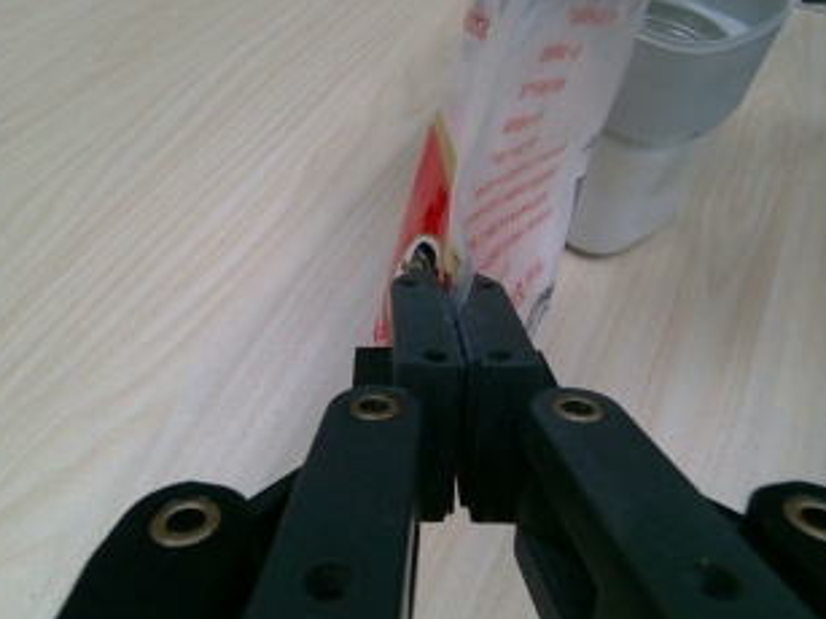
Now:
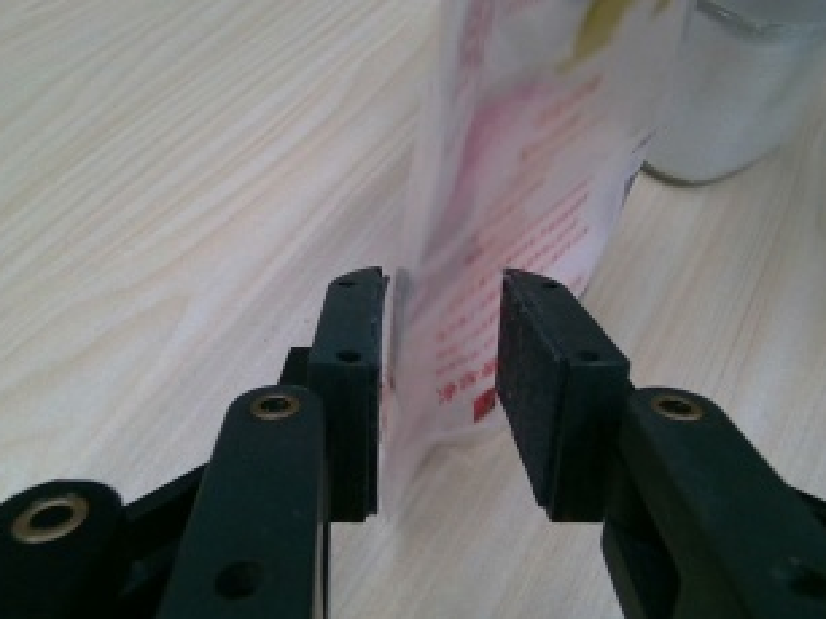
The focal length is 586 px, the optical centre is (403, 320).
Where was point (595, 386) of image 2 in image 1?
on the gripper
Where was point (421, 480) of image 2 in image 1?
hidden
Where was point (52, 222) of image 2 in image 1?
[42, 336]
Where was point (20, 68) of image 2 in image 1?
out of view
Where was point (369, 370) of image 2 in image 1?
on the gripper
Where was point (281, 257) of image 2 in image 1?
[252, 353]
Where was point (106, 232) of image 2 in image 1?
[92, 342]
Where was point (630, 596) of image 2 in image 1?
on the gripper
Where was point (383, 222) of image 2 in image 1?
[339, 312]
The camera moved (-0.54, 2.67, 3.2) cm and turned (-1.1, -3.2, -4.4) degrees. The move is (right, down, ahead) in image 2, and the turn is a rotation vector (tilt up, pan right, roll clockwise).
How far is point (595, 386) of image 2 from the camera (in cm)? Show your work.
In image 1: it moves with the camera, so can't triangulate
Depth ~ 8.0 cm
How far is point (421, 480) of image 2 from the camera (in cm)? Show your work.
In image 1: hidden, so can't triangulate
Depth ~ 16.3 cm
